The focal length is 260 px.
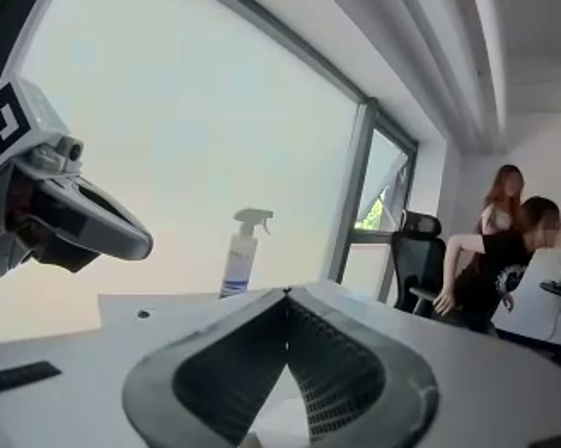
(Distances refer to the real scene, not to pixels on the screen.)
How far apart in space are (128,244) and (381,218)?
2.369m

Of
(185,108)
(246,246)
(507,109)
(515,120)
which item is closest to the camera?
(246,246)

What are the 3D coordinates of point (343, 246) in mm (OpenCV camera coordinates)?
(381, 141, 1564)

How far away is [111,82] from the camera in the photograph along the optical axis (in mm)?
672

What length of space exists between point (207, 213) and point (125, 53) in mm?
670

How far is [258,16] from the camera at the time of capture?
0.863m

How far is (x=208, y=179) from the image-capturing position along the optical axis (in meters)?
1.010

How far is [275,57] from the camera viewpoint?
3.469 feet

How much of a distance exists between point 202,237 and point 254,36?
91.3 centimetres

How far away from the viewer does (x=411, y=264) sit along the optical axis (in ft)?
5.520

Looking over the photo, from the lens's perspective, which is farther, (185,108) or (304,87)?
(304,87)

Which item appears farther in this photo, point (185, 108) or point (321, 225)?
point (321, 225)

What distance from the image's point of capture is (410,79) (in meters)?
1.237

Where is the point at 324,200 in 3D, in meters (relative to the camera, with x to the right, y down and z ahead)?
(0.266, -0.139, 1.534)

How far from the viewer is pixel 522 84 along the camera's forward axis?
2.103 m

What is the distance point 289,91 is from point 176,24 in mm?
614

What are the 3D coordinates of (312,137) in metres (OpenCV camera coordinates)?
(0.178, -0.473, 1.349)

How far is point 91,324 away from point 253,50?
4.196 ft

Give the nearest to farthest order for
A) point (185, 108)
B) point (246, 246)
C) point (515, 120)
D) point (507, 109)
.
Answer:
1. point (246, 246)
2. point (185, 108)
3. point (507, 109)
4. point (515, 120)

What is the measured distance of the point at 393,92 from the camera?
1327 millimetres

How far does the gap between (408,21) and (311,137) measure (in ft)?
2.655

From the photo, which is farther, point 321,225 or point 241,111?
point 321,225

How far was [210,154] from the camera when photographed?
38.71 inches
